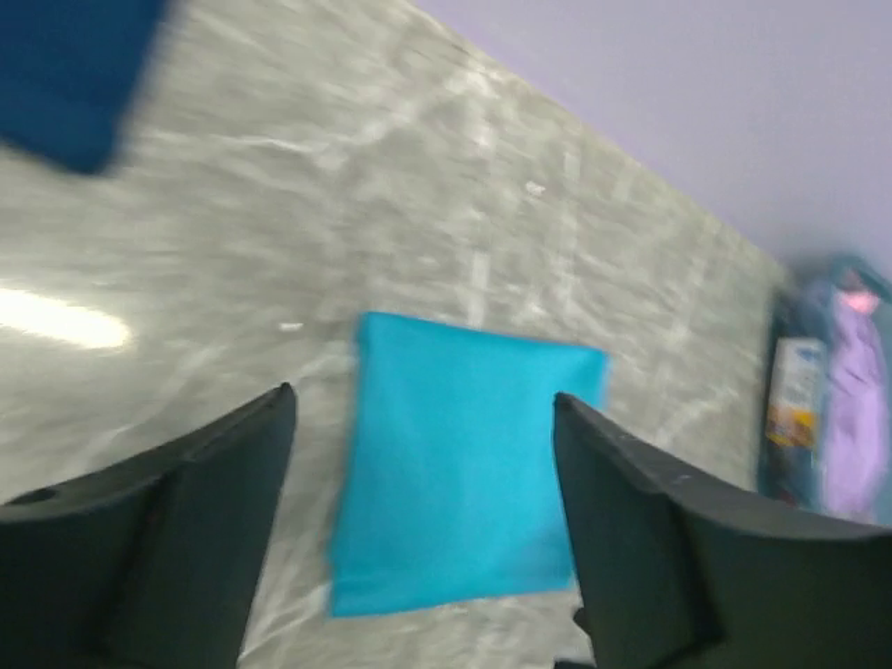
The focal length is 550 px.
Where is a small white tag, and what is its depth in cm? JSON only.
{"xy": [797, 377], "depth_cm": 63.8}
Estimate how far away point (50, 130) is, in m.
0.277
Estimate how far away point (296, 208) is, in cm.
36.5
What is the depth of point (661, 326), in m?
0.576
